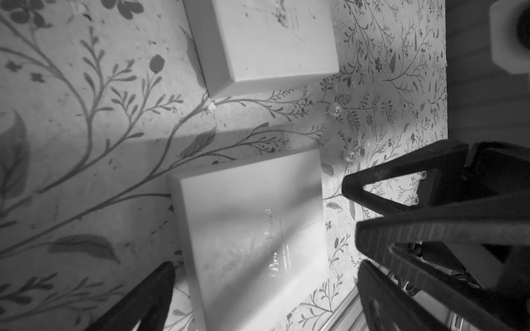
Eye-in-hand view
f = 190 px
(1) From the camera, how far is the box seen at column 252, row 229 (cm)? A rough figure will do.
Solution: Around 10 cm.
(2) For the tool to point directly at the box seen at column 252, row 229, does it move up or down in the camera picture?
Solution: Direction: up.
